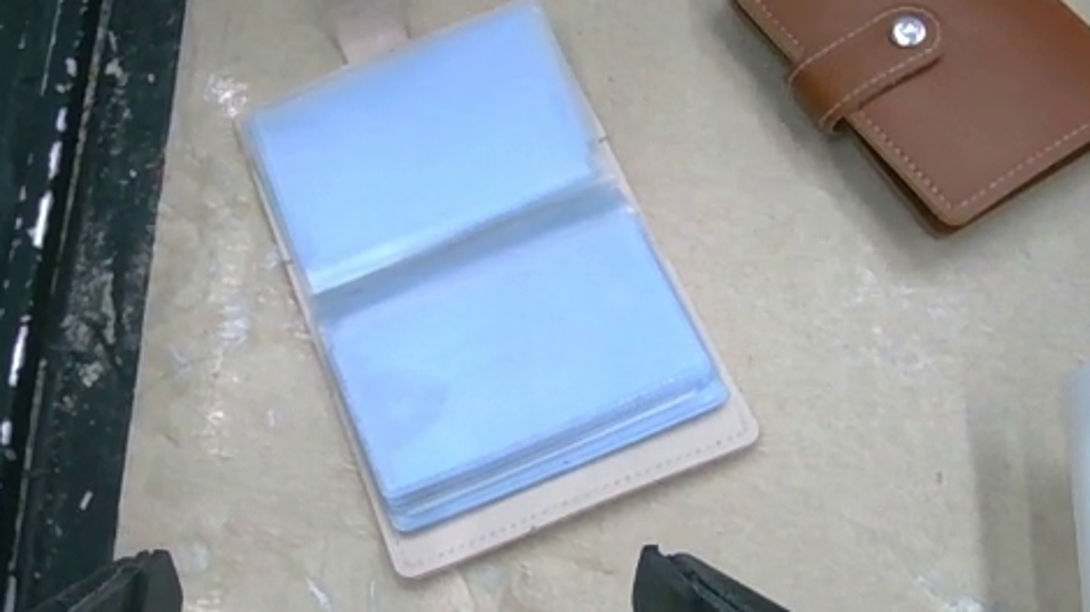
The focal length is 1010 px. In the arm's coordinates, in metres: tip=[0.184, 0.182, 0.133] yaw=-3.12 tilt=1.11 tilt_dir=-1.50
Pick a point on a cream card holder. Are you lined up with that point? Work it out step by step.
Cream card holder: pixel (534, 392)
Going straight down, the gripper lands at: (462, 593)
Offset right in the picture ~ 0.021 m
Offset up in the picture ~ 0.054 m
Picture right, in the arm's axes = (cos(yaw), sin(yaw)) = (cos(-3.12), sin(-3.12)) = (-1.000, -0.022)
Picture up, in the arm's axes = (-sin(yaw), cos(yaw)) = (0.022, -1.000)
Move = offset right * picture right + offset up * picture up = 0.021 * (-1.000, -0.022) + 0.054 * (0.022, -1.000) = (-0.020, -0.054) m
Target = tip + move = (0.184, 0.182) + (-0.020, -0.054) = (0.164, 0.128) m
Distance to move = sqrt((-0.020)**2 + (-0.054)**2) = 0.058 m
Lined up (within 0.02 m)? 0.058 >= 0.02, so no
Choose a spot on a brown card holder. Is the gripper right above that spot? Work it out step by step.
Brown card holder: pixel (952, 61)
Going straight down, the gripper lands at: (462, 593)
Offset right in the picture ~ 0.140 m
Offset up in the picture ~ 0.143 m
Picture right, in the arm's axes = (cos(yaw), sin(yaw)) = (cos(-3.12), sin(-3.12)) = (-1.000, -0.022)
Picture up, in the arm's axes = (-sin(yaw), cos(yaw)) = (0.022, -1.000)
Move = offset right * picture right + offset up * picture up = 0.140 * (-1.000, -0.022) + 0.143 * (0.022, -1.000) = (-0.137, -0.146) m
Target = tip + move = (0.184, 0.182) + (-0.137, -0.146) = (0.047, 0.036) m
Distance to move = sqrt((-0.137)**2 + (-0.146)**2) = 0.200 m
Lined up (within 0.02 m)? 0.200 >= 0.02, so no
